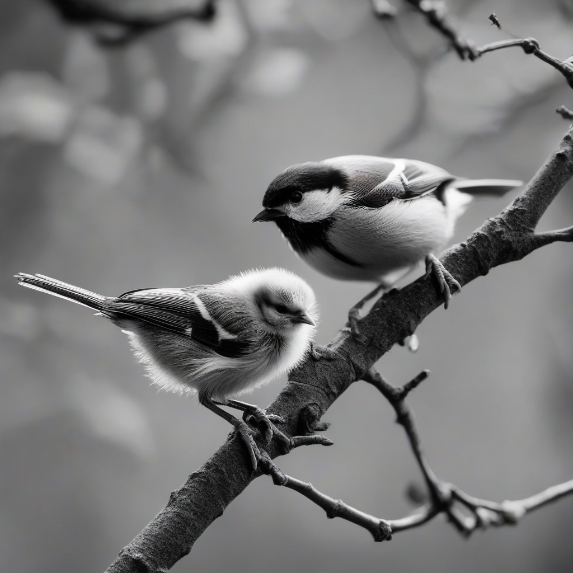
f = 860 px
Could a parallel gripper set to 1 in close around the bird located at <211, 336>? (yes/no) No
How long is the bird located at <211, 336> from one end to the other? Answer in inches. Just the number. 4.4
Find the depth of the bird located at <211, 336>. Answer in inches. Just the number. 12.8
